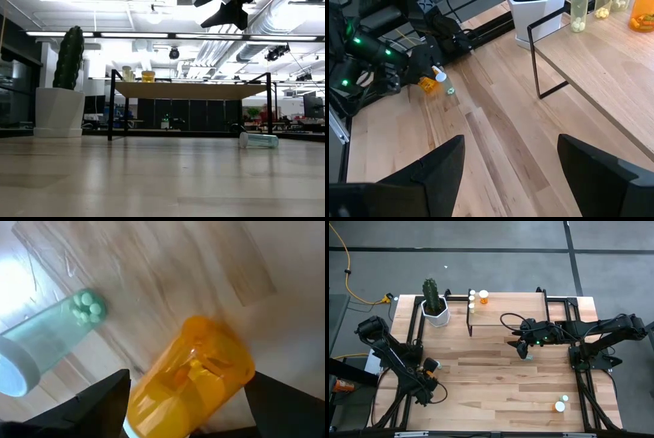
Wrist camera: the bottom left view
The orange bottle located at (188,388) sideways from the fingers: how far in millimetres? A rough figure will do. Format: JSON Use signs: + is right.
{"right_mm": -2}
